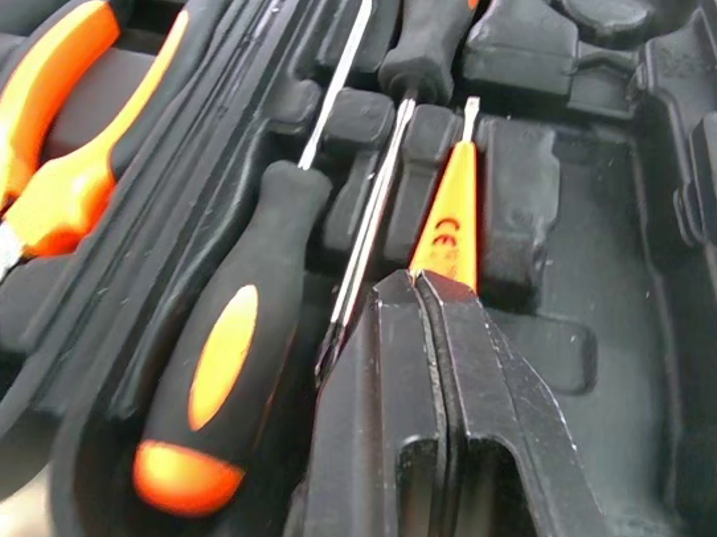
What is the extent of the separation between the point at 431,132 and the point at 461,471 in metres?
0.104

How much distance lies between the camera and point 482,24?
170mm

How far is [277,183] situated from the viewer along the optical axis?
13.3cm

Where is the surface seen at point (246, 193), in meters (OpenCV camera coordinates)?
(-0.028, -0.019, 0.135)

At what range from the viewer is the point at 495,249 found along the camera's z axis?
12.6 centimetres

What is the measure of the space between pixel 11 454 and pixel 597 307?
134 mm

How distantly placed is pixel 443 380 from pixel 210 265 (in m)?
0.077

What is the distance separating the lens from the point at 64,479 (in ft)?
0.306

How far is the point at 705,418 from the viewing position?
4.46 inches

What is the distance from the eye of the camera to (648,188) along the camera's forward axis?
0.151 meters

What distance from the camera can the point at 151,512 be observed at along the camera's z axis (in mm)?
104

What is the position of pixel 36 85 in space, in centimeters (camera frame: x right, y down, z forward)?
(-9.0, -5.1, 14.8)

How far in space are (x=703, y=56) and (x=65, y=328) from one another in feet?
0.647

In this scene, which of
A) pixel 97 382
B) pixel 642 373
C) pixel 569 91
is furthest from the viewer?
pixel 569 91

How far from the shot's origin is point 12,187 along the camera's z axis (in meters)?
0.132

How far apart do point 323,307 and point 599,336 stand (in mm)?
69

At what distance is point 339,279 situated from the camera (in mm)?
132

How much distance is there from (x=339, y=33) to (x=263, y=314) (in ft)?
0.363

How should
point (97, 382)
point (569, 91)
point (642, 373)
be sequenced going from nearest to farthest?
1. point (97, 382)
2. point (642, 373)
3. point (569, 91)

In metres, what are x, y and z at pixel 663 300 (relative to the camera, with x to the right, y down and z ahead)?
(0.080, 0.009, 0.135)

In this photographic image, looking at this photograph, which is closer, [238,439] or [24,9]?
[238,439]

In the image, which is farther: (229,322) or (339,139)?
(339,139)
